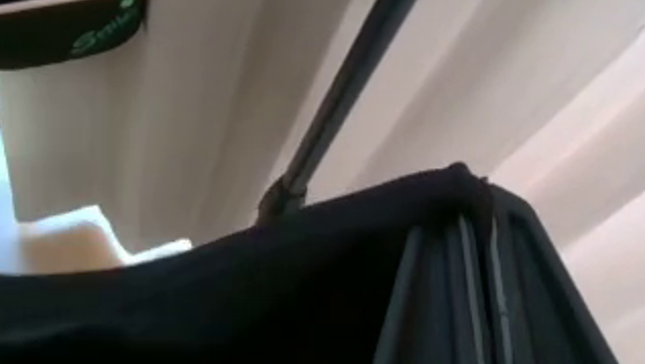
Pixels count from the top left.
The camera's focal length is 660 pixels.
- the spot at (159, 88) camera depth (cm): 95.5
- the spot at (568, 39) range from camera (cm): 65.1
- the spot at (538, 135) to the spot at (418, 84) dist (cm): 15.5
